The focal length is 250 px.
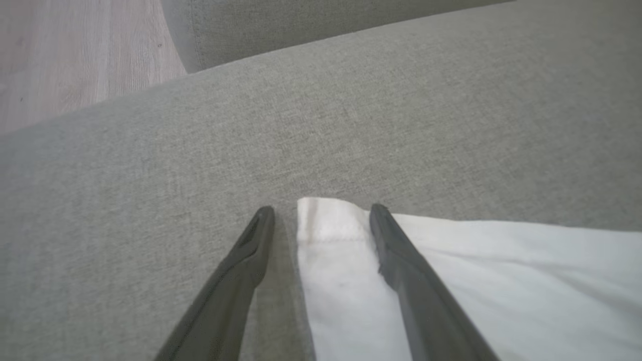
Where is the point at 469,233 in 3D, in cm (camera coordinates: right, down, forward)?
(5.8, 1.7, 9.4)

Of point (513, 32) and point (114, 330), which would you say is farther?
point (513, 32)

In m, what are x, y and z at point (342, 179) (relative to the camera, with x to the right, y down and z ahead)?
(0.009, -0.005, 0.107)

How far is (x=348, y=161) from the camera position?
0.361ft

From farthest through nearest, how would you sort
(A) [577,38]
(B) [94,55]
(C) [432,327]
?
(B) [94,55] > (A) [577,38] > (C) [432,327]

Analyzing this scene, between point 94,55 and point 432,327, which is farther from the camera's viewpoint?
point 94,55

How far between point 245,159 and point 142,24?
0.776m

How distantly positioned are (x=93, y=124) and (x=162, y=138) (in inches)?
2.00

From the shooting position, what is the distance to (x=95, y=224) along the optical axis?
0.351 ft

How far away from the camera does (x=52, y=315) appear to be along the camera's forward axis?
0.310 feet

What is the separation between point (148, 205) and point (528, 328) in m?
0.160

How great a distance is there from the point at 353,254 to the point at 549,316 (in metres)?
0.075

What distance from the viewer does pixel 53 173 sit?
11.9 centimetres

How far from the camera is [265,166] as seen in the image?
112mm

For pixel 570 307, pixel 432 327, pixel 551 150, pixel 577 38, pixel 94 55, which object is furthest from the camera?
pixel 94 55

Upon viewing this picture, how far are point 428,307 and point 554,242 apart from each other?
69 mm

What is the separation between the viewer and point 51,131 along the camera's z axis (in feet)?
0.440

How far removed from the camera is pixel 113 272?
99mm

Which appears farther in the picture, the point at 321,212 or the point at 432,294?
the point at 321,212

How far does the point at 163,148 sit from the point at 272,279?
0.275 feet

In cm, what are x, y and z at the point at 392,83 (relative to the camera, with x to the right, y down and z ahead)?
(3.7, -5.5, 12.4)

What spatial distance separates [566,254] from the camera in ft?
0.289

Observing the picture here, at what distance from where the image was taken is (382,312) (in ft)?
0.274
